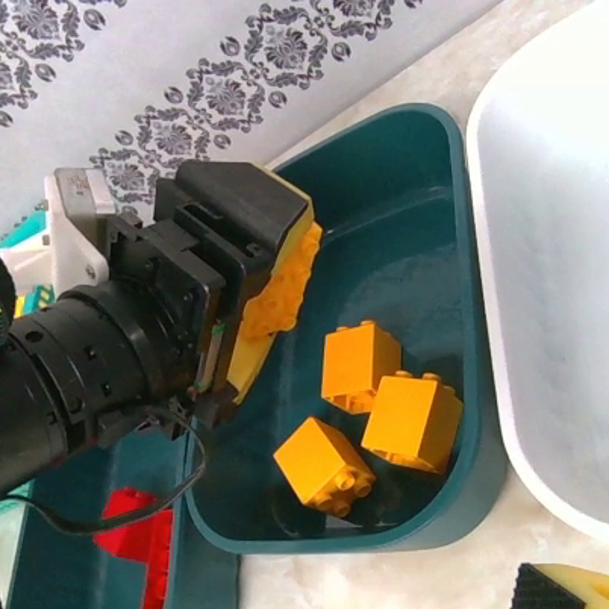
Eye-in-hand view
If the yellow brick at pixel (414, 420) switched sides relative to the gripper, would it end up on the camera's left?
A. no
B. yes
B
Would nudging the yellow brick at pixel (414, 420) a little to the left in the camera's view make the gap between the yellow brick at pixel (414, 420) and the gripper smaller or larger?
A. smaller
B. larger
A
